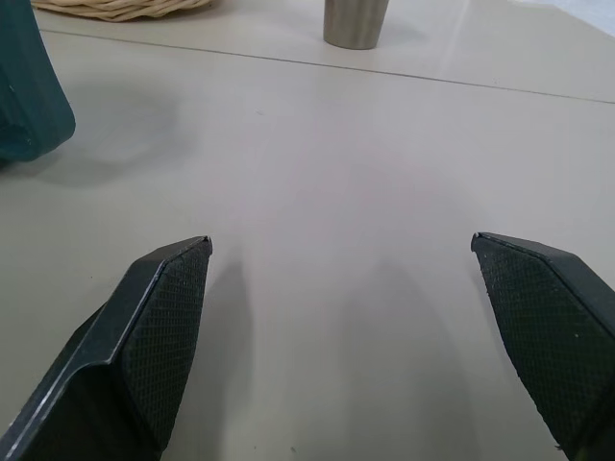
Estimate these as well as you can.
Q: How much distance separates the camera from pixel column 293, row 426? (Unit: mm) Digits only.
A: 88
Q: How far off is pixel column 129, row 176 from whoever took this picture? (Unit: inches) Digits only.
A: 6.0
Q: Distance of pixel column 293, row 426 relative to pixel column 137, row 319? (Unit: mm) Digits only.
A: 47
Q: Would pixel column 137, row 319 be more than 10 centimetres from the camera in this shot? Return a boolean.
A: false
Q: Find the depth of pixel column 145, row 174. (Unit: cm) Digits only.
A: 15.3
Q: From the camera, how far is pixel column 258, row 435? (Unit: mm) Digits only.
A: 85
